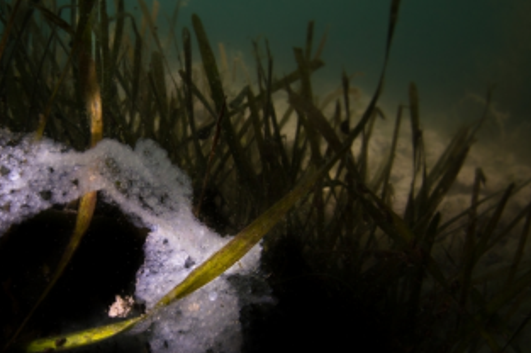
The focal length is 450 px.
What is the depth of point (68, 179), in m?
0.39
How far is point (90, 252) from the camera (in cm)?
40.9
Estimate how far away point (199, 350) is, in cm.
37.8
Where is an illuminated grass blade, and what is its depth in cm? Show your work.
Pixel: (80, 336)
Opposite edges: (26, 352), (143, 318)
Apparent size = √((143 - 26)² + (352 - 318)²) = 122 px
Physical size ≈ 9.0 cm
Distance from the camera = focal length × physical size / apparent size = 450 × 9.0 / 122 = 33.2 cm
